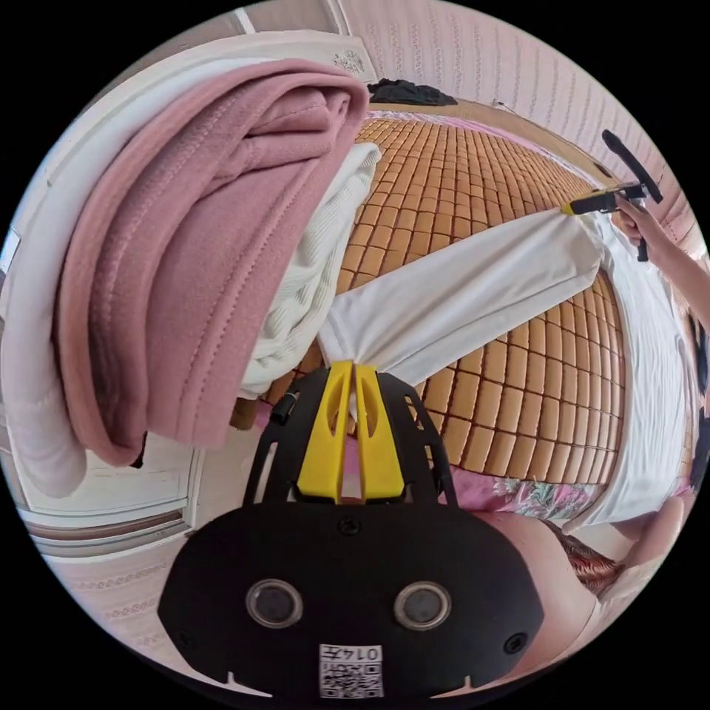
Camera-to-spot at x=485, y=328 range?
Answer:
It's 0.172 metres away.
Camera-to-spot at x=463, y=255 range?
Answer:
It's 0.190 metres away.
Camera-to-spot at x=353, y=518 range?
Answer:
It's 0.048 metres away.
Camera-to-spot at x=469, y=323 range?
Answer:
It's 0.177 metres away.
Camera-to-spot at x=482, y=220 range?
Answer:
It's 0.205 metres away.
Camera-to-spot at x=456, y=353 range?
Answer:
It's 0.173 metres away.
